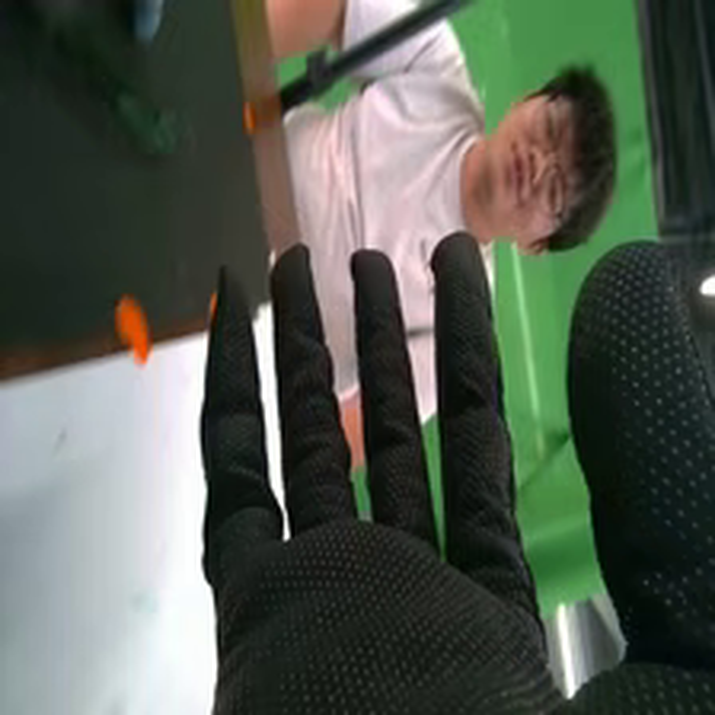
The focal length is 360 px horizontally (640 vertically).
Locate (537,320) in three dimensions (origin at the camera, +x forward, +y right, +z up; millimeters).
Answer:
(1311, 645, 70)

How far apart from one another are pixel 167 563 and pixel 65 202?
10.8 centimetres

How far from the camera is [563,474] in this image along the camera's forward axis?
1295mm

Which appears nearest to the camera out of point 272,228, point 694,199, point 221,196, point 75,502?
point 75,502

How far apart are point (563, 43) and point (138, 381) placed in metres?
1.405

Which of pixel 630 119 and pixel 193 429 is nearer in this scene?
pixel 193 429

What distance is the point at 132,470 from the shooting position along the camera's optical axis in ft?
0.571

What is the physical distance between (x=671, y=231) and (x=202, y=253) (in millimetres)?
2678

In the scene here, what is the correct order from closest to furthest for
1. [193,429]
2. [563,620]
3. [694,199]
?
[193,429] → [694,199] → [563,620]

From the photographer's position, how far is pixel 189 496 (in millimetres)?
211

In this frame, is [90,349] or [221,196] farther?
[221,196]

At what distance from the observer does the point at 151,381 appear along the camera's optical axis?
7.64 inches

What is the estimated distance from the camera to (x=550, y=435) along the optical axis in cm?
130.2

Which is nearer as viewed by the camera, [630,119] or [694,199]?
[630,119]

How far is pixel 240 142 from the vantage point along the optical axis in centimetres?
34.8

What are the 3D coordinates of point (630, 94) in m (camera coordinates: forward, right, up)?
(1.162, 0.876, 0.478)

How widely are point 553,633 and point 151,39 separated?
3378mm

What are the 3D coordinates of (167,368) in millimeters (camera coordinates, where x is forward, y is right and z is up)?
(208, -112, -4)

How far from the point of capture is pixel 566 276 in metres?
1.296

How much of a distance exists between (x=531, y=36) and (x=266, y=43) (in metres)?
1.083

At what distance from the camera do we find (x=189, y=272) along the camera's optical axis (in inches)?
9.53

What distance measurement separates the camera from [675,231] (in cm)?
207.2

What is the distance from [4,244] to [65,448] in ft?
0.156
